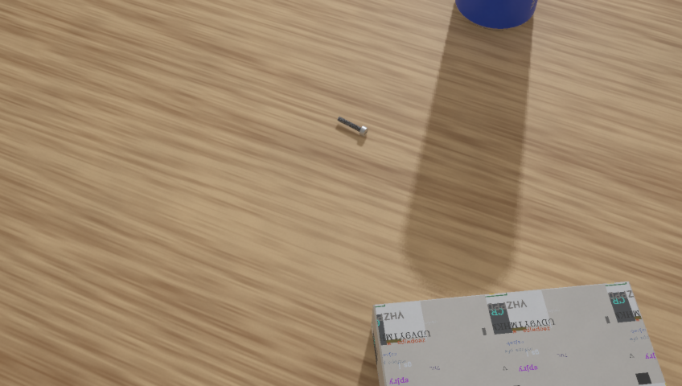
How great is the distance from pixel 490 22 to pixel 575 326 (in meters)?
0.22

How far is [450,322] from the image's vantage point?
36.8cm

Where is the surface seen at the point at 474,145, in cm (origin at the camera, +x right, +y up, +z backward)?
(7.7, 2.8, -46.0)

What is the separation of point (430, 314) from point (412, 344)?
0.02 m

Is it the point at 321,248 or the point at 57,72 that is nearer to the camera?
the point at 321,248

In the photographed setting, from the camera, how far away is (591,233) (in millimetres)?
426

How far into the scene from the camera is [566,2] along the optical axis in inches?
20.97

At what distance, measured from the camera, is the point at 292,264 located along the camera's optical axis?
1.354ft

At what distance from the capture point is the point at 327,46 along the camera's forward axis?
506 mm

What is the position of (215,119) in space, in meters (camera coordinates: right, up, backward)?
(-0.074, 0.044, -0.470)

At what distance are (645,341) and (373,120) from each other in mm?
196

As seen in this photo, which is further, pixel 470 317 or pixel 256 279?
pixel 256 279

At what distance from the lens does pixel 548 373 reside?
1.160ft

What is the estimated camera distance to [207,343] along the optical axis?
1.268 ft

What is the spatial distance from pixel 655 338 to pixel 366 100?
20.8 cm

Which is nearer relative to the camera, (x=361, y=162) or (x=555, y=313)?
(x=555, y=313)

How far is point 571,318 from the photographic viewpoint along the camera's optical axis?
0.37 meters
